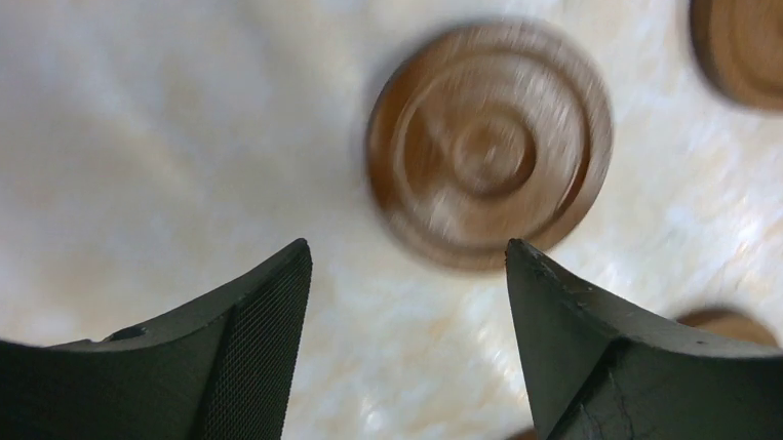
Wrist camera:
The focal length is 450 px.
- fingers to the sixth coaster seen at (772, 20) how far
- The distance from the fingertips to the sixth coaster seen at (772, 20) is 19.4 centimetres.
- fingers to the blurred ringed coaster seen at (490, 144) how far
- The distance from the fingertips to the blurred ringed coaster seen at (490, 144) is 6.7 centimetres.
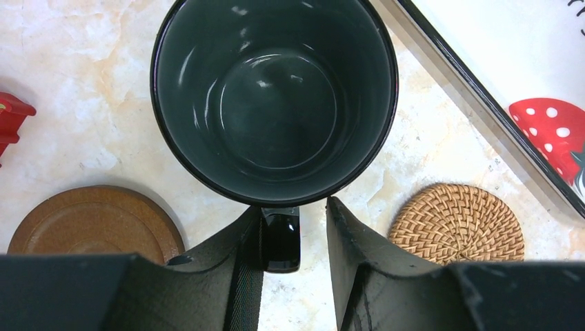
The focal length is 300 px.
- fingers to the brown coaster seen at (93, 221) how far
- The distance from the fingertips to the brown coaster seen at (93, 221) is 13.8 centimetres.
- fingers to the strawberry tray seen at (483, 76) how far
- The distance from the fingertips to the strawberry tray is 16.3 centimetres.
